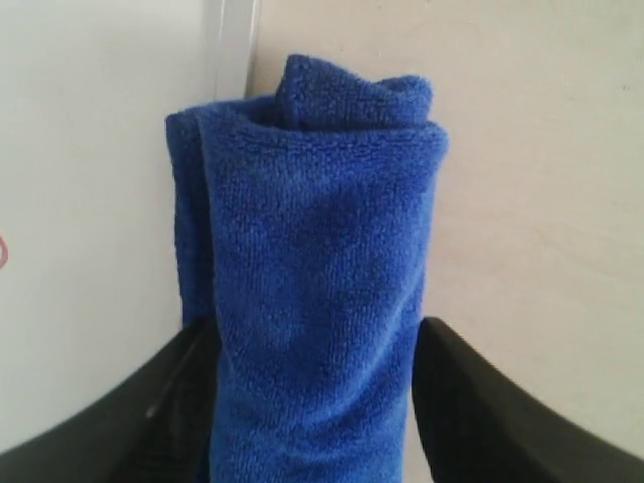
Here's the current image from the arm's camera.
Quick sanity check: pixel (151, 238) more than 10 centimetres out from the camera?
Yes

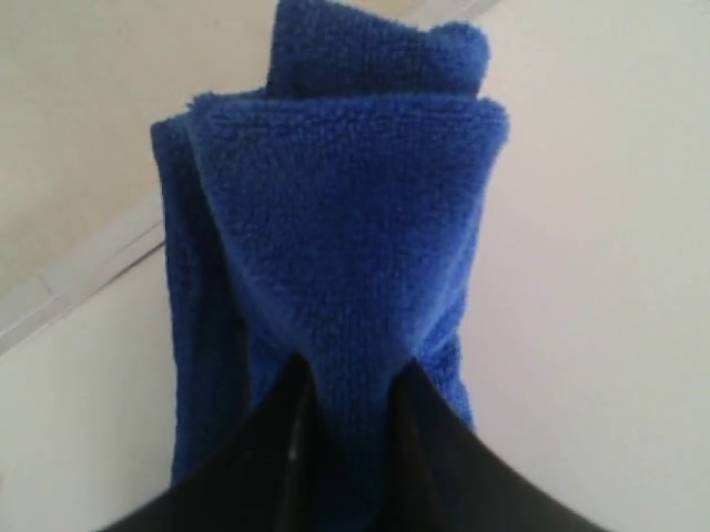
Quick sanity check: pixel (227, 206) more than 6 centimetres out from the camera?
Yes

